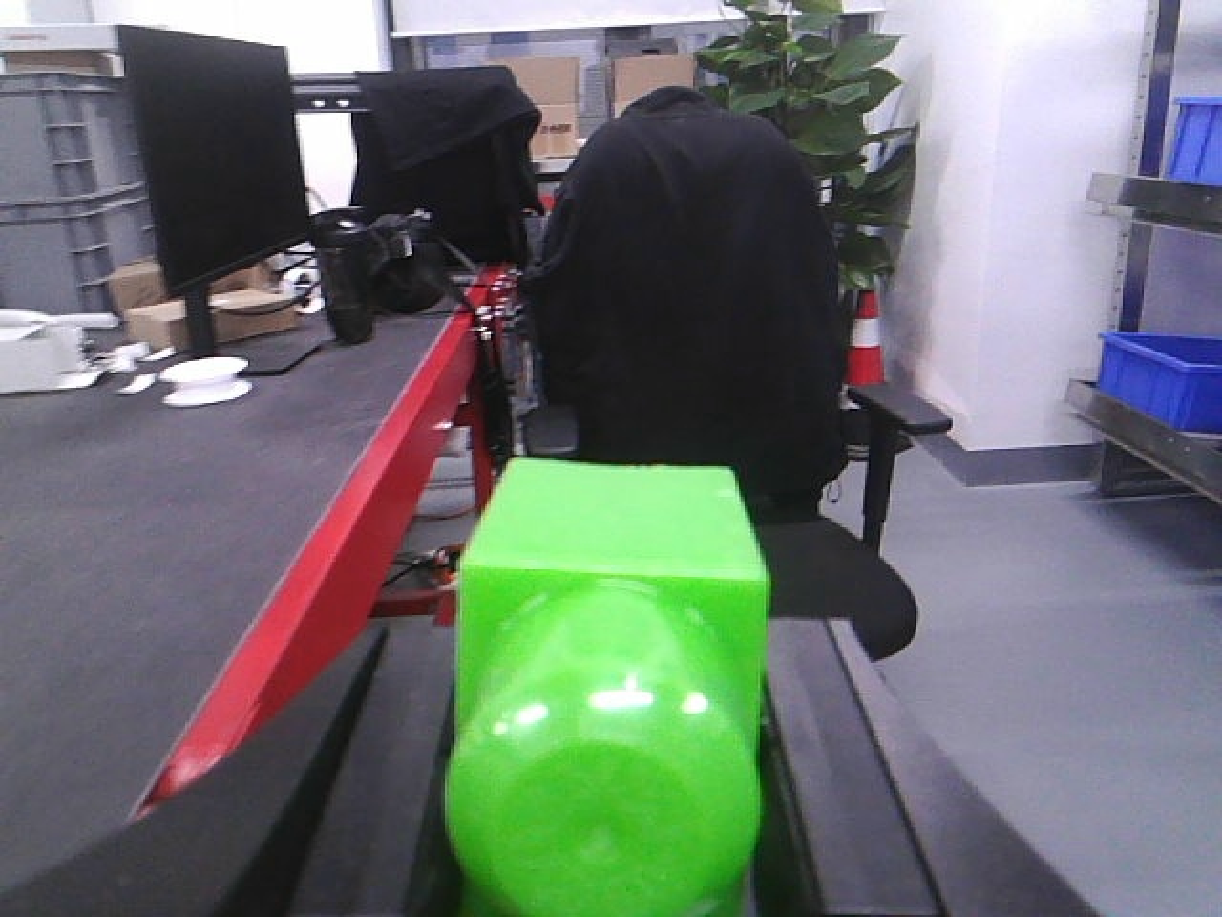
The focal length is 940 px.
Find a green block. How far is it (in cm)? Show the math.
Location: (611, 575)
Edge pixels: (454, 684), (763, 693)
Span in pixels = sqrt((763 - 454)**2 + (693 - 684)**2) = 309 px
Physical span ~ 3.0 cm
Depth = focal length * physical span / span in pixels = 940 * 3.0 / 309 = 9.1 cm
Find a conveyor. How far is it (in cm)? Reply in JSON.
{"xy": [153, 554], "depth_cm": 83.6}
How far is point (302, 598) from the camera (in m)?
0.750
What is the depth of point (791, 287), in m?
1.677
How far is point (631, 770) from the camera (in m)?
0.079
